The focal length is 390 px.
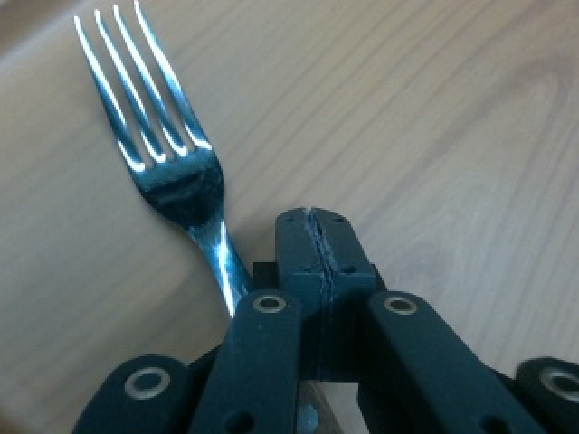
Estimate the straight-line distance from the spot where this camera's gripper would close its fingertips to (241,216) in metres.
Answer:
0.021

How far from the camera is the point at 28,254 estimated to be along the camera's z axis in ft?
0.325

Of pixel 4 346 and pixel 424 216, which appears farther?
pixel 424 216

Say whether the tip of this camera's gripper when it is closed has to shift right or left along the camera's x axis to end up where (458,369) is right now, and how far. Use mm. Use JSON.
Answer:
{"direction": "right", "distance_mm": 18}

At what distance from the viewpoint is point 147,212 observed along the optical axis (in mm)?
108

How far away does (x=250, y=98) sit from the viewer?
0.124 m

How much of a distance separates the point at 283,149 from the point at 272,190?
14 mm

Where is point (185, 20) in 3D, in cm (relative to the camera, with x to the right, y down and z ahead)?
(-3.4, -6.4, 12.6)

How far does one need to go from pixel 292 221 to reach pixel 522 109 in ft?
0.334

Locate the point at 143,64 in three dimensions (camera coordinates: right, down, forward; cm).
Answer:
(-4.5, -4.8, 11.9)

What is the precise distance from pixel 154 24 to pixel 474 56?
0.114m

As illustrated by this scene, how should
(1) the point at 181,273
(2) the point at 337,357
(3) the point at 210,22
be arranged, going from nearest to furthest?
1. (2) the point at 337,357
2. (1) the point at 181,273
3. (3) the point at 210,22

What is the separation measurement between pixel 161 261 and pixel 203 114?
46 mm

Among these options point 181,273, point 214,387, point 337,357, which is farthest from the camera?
point 181,273

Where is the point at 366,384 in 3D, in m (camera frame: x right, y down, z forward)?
(0.015, 0.032, 0.076)

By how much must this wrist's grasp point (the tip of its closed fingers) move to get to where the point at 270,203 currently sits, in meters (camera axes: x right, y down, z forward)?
(-0.012, -0.010, 0.003)

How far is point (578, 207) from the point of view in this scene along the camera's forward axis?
139 millimetres

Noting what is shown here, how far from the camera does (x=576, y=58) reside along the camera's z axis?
0.156 meters

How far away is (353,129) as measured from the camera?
0.128 metres

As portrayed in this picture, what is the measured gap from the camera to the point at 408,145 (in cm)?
13.1

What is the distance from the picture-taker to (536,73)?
0.494ft

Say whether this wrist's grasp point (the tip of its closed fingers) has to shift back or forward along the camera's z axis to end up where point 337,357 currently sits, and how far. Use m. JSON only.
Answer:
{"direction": "back", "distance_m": 0.033}

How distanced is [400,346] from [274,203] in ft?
0.210

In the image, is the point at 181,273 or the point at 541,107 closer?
the point at 181,273

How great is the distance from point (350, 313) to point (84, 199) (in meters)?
0.078

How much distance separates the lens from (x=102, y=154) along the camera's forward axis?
110 millimetres

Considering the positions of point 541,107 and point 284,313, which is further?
point 541,107
